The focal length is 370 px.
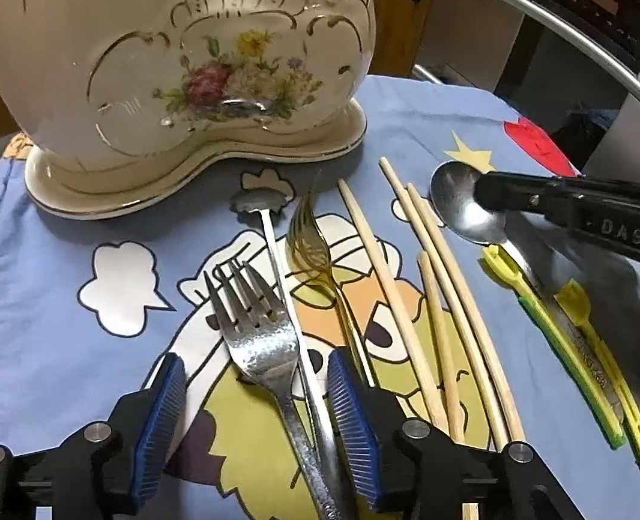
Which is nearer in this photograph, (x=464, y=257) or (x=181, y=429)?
(x=181, y=429)

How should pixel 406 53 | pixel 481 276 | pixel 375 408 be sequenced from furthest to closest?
1. pixel 406 53
2. pixel 481 276
3. pixel 375 408

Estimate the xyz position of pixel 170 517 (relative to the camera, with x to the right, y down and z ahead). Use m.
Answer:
(-0.045, 0.084, 0.090)

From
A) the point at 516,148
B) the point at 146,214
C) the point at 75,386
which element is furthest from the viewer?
the point at 516,148

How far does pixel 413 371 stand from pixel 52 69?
168 mm

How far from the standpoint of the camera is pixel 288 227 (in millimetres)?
172

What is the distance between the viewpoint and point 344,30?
126 mm

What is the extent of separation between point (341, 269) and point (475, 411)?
85 mm

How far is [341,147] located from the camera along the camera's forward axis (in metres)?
0.180

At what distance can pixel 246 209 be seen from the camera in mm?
172

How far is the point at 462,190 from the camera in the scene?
0.660 feet

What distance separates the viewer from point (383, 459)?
0.070m

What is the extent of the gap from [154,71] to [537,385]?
0.666ft

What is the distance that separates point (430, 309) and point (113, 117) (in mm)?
149

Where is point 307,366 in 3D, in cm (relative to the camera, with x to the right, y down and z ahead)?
(-0.4, 3.9, 13.2)

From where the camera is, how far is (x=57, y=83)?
8.4cm

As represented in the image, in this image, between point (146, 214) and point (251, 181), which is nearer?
point (146, 214)

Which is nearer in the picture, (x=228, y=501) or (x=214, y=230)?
(x=228, y=501)

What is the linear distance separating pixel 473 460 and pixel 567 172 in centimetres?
30.0

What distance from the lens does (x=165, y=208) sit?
0.162 metres

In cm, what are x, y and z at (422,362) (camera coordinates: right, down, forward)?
(4.2, 4.1, 14.2)

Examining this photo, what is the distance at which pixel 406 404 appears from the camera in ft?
0.434

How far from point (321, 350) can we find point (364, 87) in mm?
210
